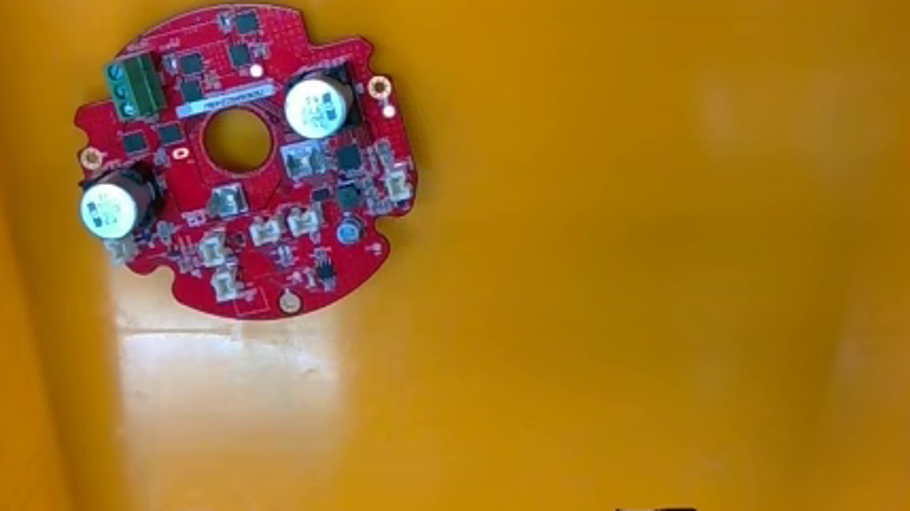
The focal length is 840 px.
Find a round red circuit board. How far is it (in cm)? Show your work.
Pixel: (245, 160)
Opposite edges: (84, 176), (409, 149)
Apparent size = √((409 - 84)² + (176 - 149)²) = 326 px
True size ≈ 9.2 cm
Distance = focal length · true size / apparent size = 840 · 9.2 / 326 = 23.7 cm
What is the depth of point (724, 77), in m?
0.234
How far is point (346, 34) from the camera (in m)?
0.228
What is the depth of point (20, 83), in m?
0.233
